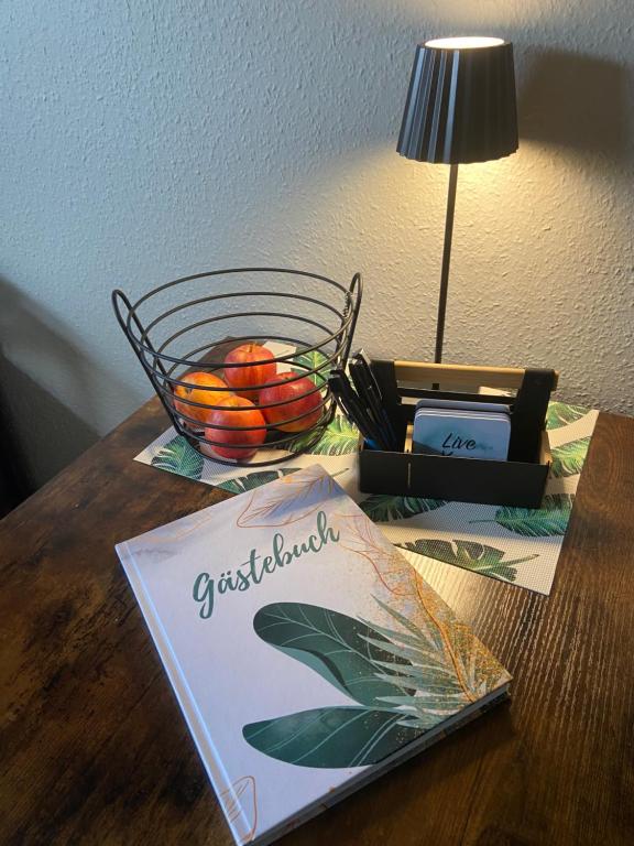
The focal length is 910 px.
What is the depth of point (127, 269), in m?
1.308
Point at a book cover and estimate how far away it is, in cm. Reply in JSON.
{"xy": [302, 648], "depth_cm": 72.2}
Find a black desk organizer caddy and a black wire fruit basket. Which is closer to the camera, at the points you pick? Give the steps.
Black desk organizer caddy: at (451, 469), depth ≈ 86.6 cm
Black wire fruit basket: at (244, 356), depth ≈ 100.8 cm
Comparison: 86.6 < 100.8
Closer to the camera: black desk organizer caddy
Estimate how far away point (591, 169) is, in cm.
92.4
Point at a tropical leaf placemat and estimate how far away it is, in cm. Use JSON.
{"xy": [429, 518], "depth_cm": 86.9}
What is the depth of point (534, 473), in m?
0.847
